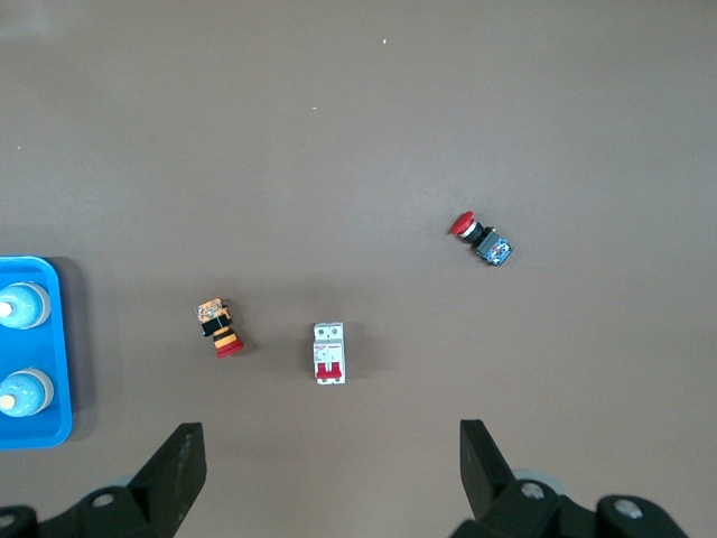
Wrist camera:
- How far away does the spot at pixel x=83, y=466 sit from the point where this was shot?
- That's 61.9 cm.
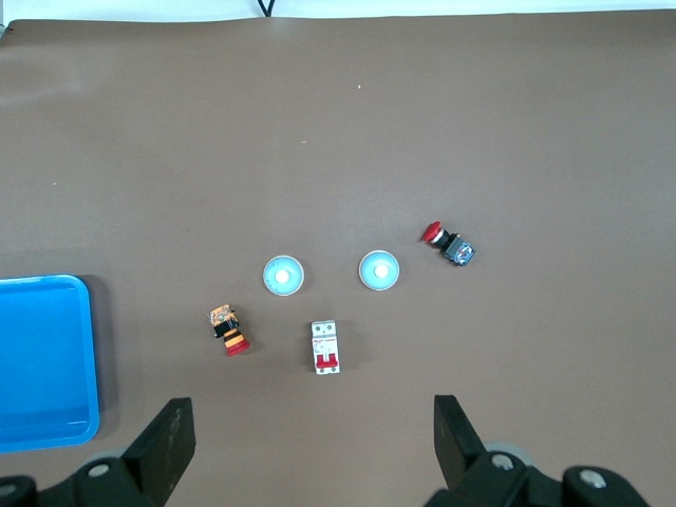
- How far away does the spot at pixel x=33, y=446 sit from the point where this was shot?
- That's 61.3 cm.
